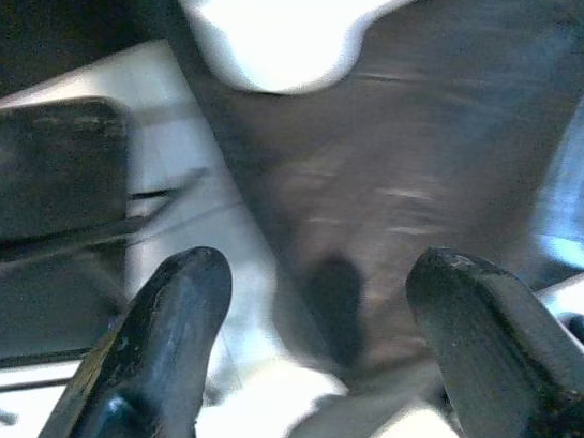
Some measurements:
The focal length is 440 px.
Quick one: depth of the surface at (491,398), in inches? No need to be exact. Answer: ~3 in.
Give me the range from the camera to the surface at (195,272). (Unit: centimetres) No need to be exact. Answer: ~8 cm.
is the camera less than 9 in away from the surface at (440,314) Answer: Yes.
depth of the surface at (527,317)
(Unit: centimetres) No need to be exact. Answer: ~7 cm.
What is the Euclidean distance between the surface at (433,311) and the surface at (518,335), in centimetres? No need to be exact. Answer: ~3 cm.
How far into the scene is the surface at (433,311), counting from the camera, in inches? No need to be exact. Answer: ~4 in.
